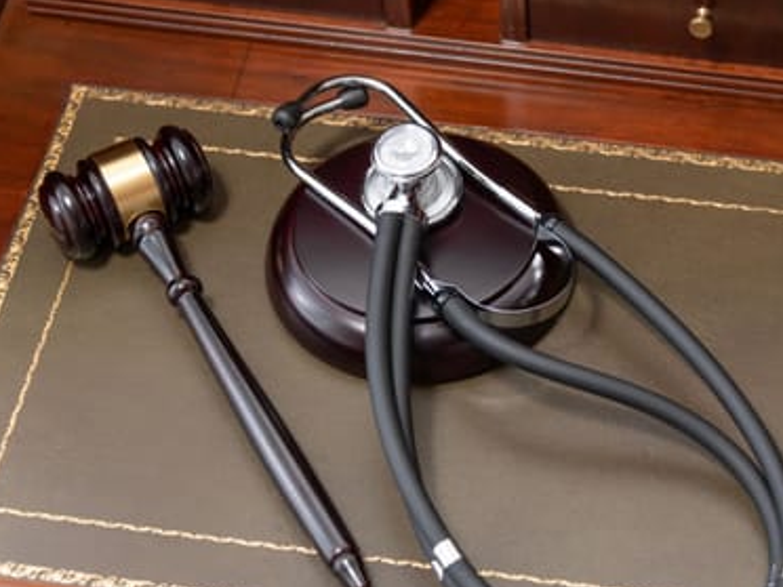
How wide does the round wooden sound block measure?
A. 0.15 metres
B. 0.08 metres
A
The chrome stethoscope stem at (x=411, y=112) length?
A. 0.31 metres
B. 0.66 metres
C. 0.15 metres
C
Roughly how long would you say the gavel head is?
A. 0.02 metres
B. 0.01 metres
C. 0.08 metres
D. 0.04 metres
C
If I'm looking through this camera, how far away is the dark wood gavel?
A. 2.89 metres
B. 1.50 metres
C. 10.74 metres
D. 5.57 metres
B
